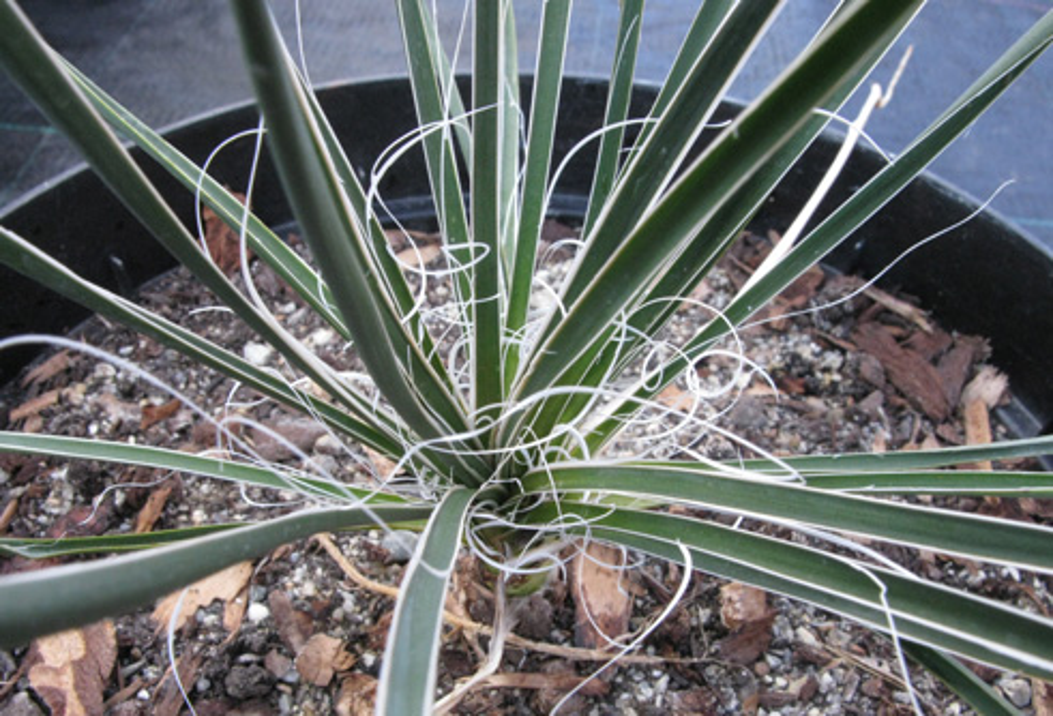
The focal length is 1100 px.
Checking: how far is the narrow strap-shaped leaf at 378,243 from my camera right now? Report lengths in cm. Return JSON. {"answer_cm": 25.9}
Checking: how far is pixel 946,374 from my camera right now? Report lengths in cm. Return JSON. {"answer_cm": 34.7}
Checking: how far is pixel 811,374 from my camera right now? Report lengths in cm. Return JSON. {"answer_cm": 35.0}
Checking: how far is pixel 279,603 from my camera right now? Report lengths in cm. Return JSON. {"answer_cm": 28.7}
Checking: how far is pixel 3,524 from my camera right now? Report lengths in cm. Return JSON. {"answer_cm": 30.9}
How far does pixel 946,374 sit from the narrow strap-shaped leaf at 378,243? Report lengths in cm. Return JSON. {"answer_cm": 19.1}
